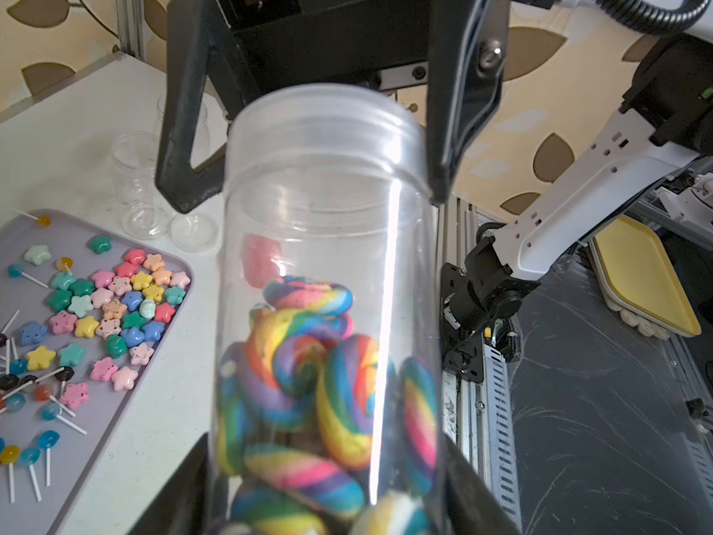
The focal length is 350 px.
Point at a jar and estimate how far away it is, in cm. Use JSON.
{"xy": [325, 466], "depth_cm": 6.9}
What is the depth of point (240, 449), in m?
0.072
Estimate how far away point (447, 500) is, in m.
0.076
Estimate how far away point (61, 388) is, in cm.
34.2
